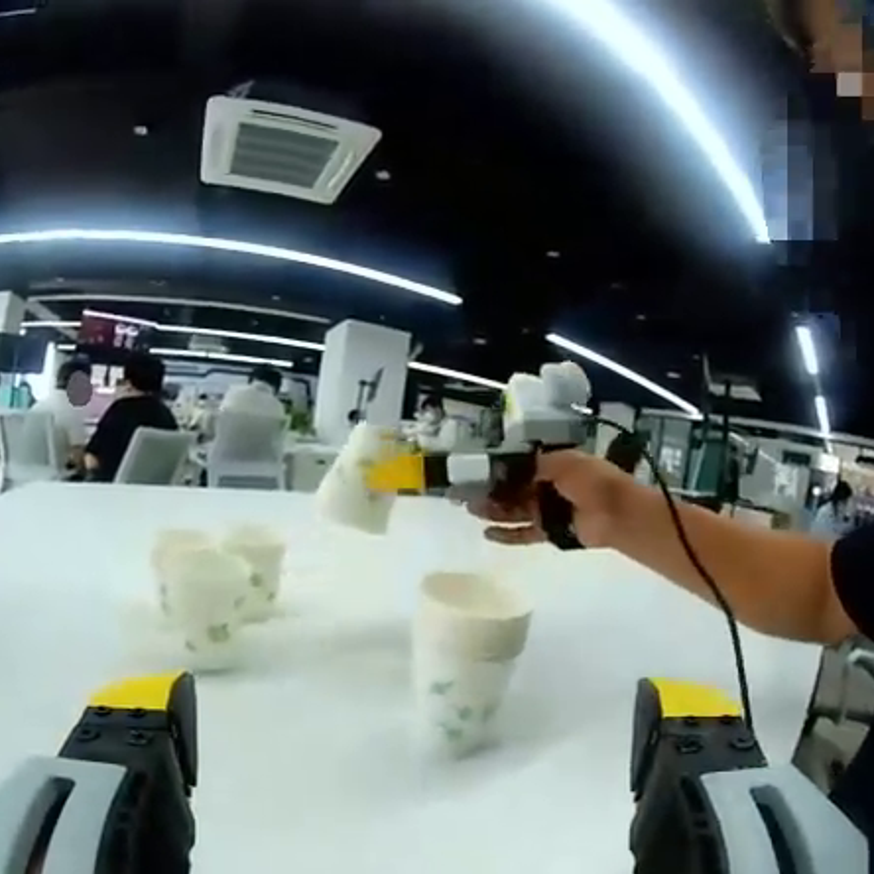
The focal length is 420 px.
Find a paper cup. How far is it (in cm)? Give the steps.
Pixel: (347, 502)
Edges: (347, 526), (375, 426)
Size in pixels = √((375 − 347)² + (526 − 426)²) = 104 px
True size ≈ 8.7 cm
Depth = focal length × true size ÷ size in pixels = 420 × 8.7 ÷ 104 = 35.1 cm
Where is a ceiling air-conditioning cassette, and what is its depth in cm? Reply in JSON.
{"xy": [278, 156], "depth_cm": 177.9}
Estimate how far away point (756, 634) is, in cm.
42.3
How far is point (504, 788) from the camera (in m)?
0.201
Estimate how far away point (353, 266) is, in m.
3.561
